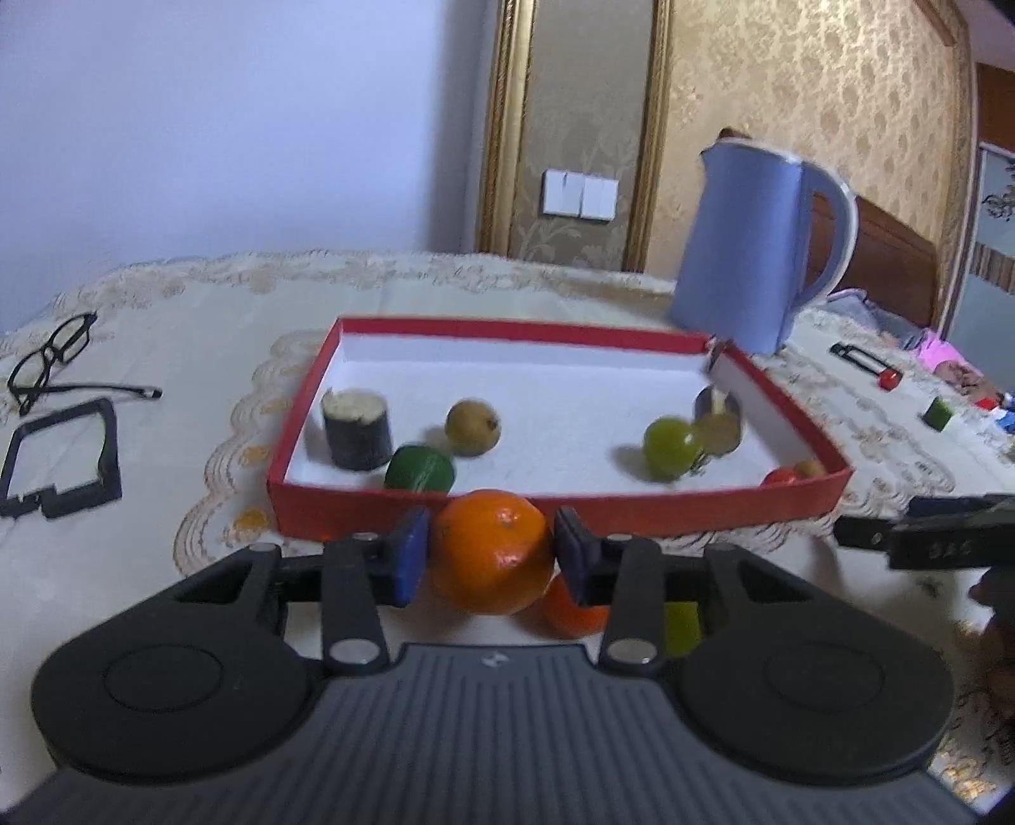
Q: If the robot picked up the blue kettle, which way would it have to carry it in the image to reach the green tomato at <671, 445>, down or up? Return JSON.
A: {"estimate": "down"}
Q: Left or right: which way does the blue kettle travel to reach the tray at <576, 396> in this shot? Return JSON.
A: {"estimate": "left"}
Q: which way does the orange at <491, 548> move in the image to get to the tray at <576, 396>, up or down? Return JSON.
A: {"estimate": "up"}
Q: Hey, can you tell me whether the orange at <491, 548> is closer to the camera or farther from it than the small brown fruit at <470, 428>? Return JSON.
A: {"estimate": "closer"}
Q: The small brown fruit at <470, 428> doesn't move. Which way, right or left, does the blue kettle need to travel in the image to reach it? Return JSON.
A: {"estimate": "left"}
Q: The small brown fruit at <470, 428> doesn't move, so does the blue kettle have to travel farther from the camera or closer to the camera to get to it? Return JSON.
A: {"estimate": "closer"}
